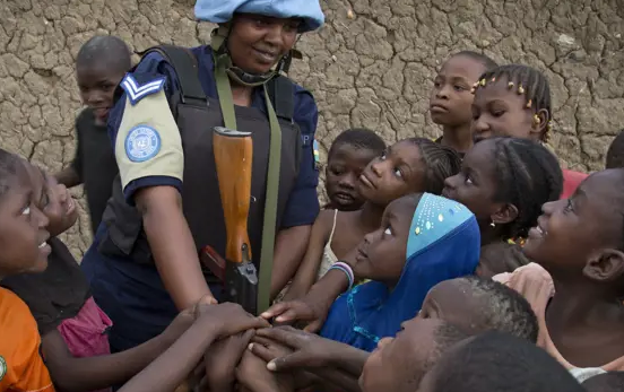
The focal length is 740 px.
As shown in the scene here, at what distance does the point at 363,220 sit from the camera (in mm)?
2671

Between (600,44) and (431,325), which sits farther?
(600,44)

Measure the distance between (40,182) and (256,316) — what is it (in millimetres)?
643

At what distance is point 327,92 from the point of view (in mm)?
4603

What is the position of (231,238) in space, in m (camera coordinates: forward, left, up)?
(2.02, 0.22, -0.12)

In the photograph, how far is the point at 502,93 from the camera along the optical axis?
2877 millimetres

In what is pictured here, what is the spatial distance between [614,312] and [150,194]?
3.98 feet

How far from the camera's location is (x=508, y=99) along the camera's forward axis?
9.41 feet

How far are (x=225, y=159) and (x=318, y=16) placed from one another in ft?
1.74

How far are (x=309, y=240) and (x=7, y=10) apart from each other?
2910 mm

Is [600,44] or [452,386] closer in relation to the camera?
[452,386]

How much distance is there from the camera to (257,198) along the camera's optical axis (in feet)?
7.47

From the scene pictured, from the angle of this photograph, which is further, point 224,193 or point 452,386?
point 224,193

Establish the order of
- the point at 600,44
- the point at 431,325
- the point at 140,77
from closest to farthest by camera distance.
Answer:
the point at 431,325 → the point at 140,77 → the point at 600,44

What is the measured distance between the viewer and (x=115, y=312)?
230cm

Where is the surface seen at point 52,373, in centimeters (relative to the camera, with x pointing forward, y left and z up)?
(178, 64, -44)

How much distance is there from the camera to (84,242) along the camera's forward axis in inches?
177

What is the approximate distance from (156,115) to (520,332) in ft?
3.59

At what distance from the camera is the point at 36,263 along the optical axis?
1.63 metres

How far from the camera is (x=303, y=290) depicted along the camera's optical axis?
2435 mm

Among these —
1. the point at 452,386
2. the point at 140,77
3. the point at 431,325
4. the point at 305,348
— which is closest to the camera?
the point at 452,386

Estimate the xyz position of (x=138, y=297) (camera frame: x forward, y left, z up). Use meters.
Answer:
(2.27, 0.54, -0.32)

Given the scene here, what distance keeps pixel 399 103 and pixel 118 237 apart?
2.75 m
